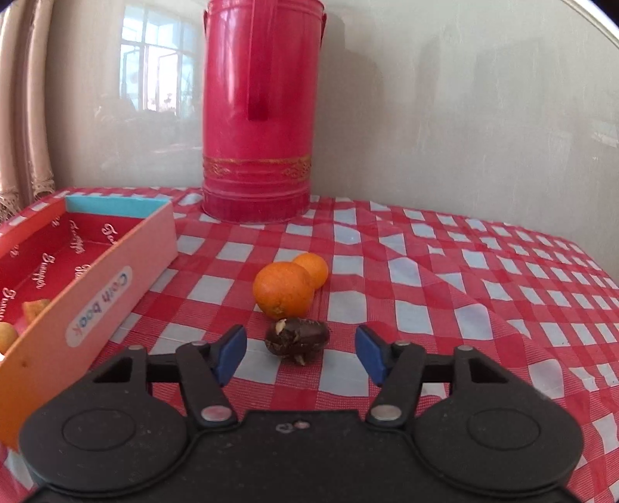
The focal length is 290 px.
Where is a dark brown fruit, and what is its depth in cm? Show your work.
Position in the image: (293, 337)
Opposite edges: (270, 327), (323, 347)
Apparent span = sqrt((323 - 270)^2 + (347 - 327)^2) = 57 px
Real span ≈ 3.3 cm
Distance = focal length * real span / apparent span = 290 * 3.3 / 57 = 16.8 cm
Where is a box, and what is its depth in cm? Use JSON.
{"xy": [91, 254], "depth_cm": 25.4}
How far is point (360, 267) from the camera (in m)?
0.275
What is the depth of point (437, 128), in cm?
39.4
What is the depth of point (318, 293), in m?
0.237
